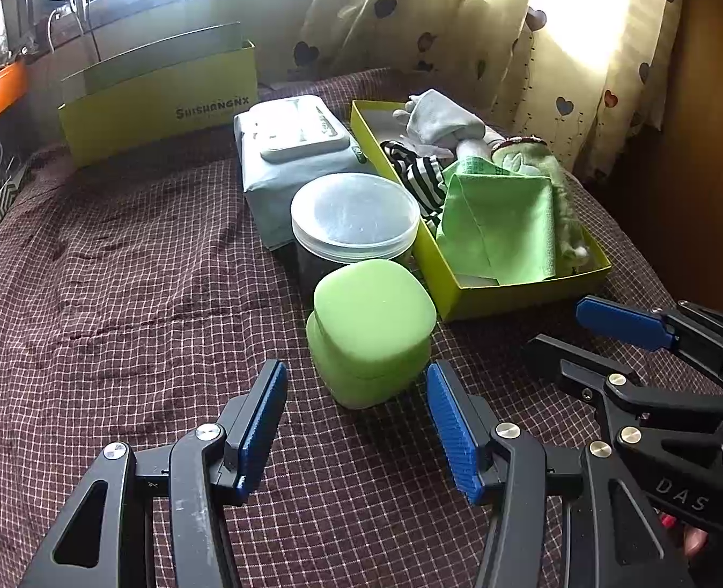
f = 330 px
Input: how far is the spot at (374, 125) from the spot at (349, 458) in real life
Output: A string stretched from the spot at (349, 458) to the spot at (374, 125) would measure 339 millimetres.
Input: Depth-wise, which is further back, the spot at (363, 265) or the spot at (505, 452)?
Output: Of the spot at (363, 265) and the spot at (505, 452), the one sitting further away is the spot at (363, 265).
Input: The spot at (374, 125) or the spot at (368, 563), which one's closer?
Output: In this photo, of the spot at (368, 563) and the spot at (374, 125), the one closer to the camera is the spot at (368, 563).
